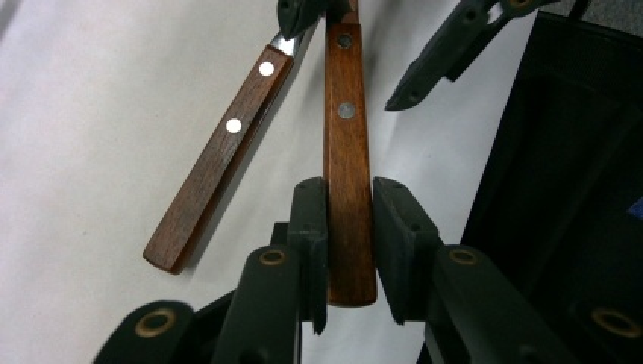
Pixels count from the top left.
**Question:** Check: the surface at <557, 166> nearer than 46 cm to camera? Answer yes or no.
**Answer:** yes

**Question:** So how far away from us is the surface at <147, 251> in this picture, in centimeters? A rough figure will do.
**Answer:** 13 cm

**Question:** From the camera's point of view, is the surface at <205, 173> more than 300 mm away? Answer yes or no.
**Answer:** no

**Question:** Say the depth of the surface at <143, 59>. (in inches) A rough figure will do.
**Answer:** 6 in

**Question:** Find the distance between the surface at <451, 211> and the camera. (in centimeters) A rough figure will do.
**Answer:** 13 cm

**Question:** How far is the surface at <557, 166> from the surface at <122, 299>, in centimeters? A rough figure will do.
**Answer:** 24 cm

